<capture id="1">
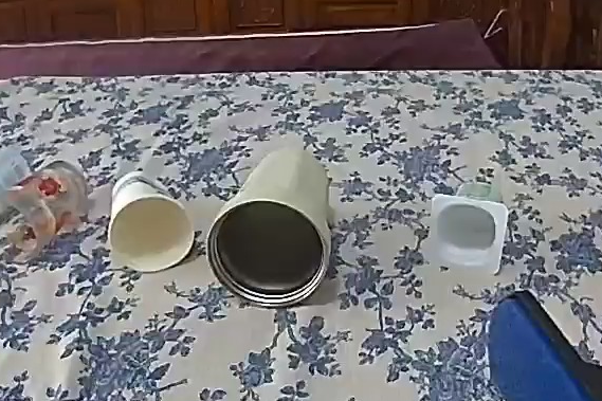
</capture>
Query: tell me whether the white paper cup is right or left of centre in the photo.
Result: Left
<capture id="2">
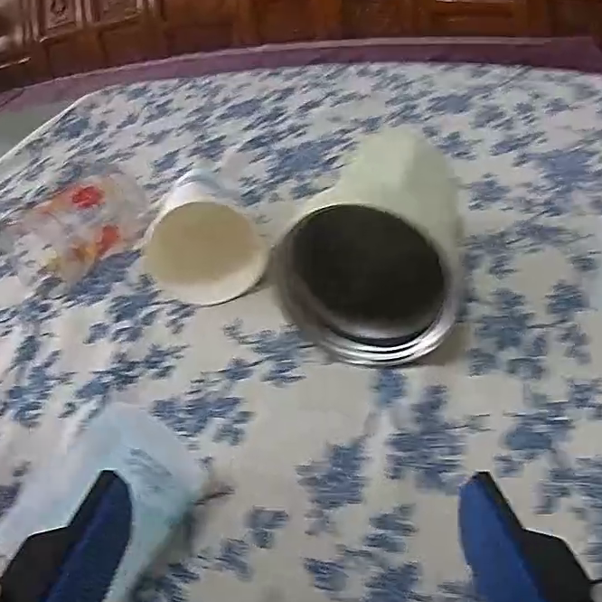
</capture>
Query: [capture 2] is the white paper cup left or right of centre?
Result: Left
